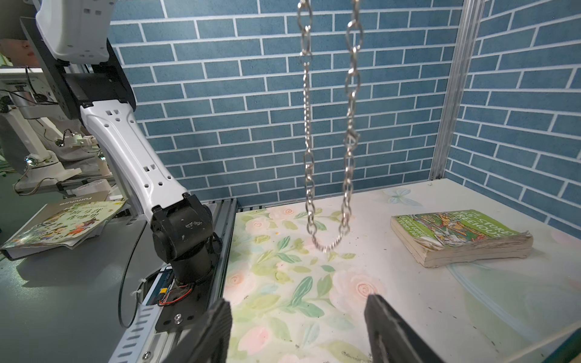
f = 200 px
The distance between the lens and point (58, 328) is 13 inches.
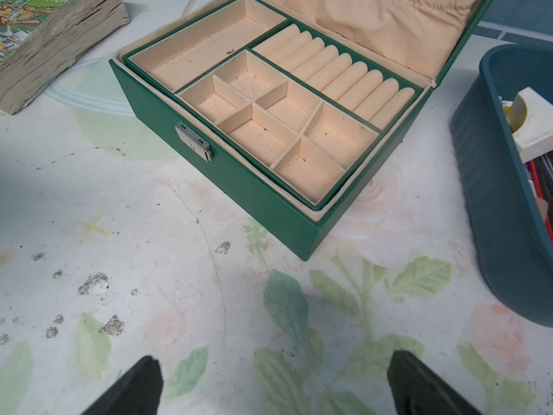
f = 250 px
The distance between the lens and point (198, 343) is 7 inches.
